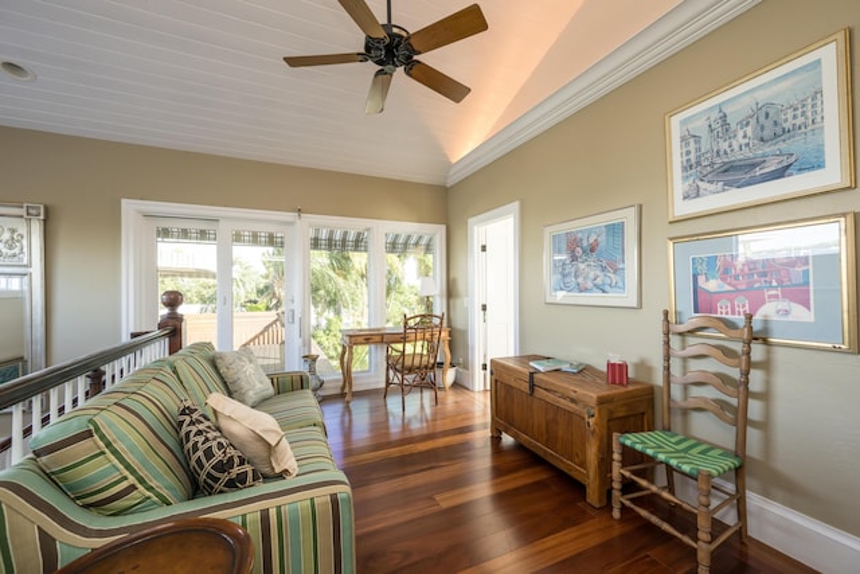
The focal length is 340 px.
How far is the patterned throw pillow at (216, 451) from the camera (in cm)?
119.9
